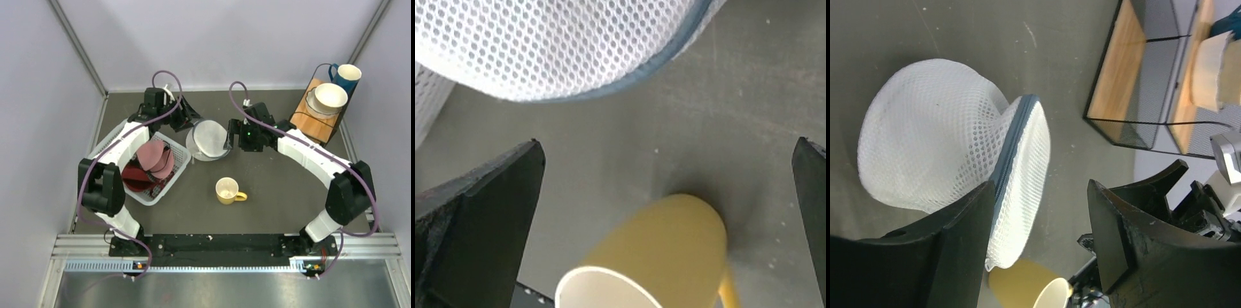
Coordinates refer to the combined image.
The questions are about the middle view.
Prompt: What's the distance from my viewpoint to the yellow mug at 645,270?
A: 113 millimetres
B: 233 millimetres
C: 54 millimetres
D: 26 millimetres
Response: B

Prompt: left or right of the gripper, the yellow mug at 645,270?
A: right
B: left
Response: B

